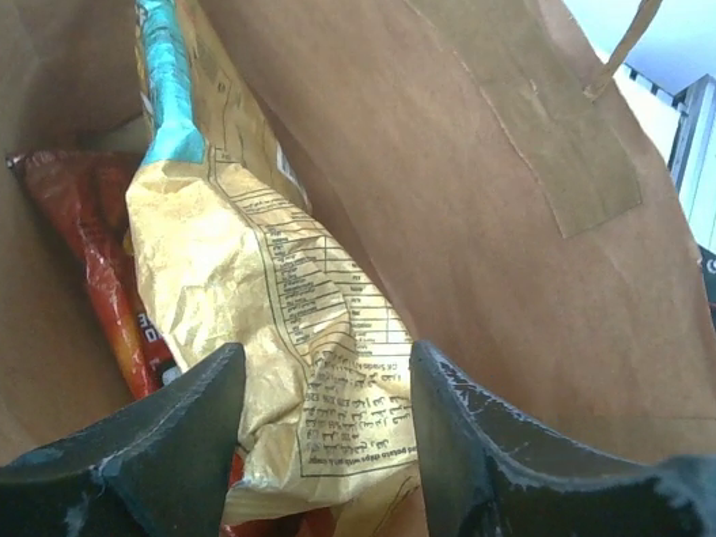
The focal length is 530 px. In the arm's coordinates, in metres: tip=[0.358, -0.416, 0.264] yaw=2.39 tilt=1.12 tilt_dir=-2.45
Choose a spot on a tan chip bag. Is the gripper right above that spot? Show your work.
Tan chip bag: at (266, 326)
Where the gripper would land: (322, 353)
Gap right in the picture ≈ -0.017 m
Gap up in the picture ≈ 0.008 m
Picture right, in the arm's axes = (cos(yaw), sin(yaw)) = (cos(2.39), sin(2.39)) = (-0.731, 0.683)
Picture up, in the arm's axes = (-sin(yaw), cos(yaw)) = (-0.683, -0.731)
Move = gap right × picture right + gap up × picture up = -0.017 × (-0.731, 0.683) + 0.008 × (-0.683, -0.731) = (0.007, -0.017) m
Target = tip + move = (0.358, -0.416) + (0.007, -0.017) = (0.365, -0.433) m
Length of the move = √(0.007² + (-0.017)²) = 0.018 m
Lined up (within 0.02 m)? 0.018 < 0.02, so yes
